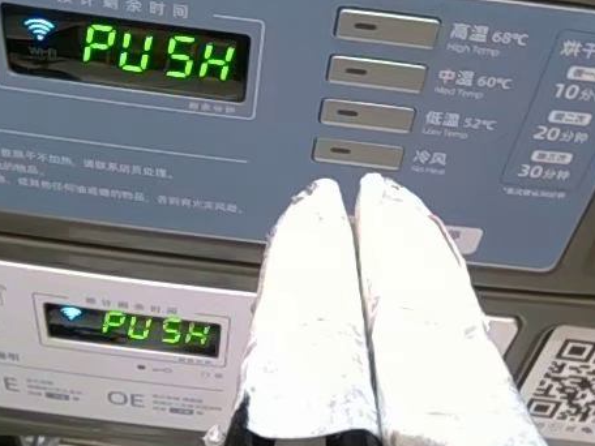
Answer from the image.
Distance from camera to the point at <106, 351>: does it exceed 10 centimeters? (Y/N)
Y
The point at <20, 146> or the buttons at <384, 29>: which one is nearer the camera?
The buttons at <384, 29>
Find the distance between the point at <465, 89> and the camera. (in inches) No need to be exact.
10 inches
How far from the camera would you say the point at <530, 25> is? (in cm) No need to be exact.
23 centimeters
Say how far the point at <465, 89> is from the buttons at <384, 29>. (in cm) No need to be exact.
3 centimeters
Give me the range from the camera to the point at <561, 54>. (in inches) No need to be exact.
9 inches
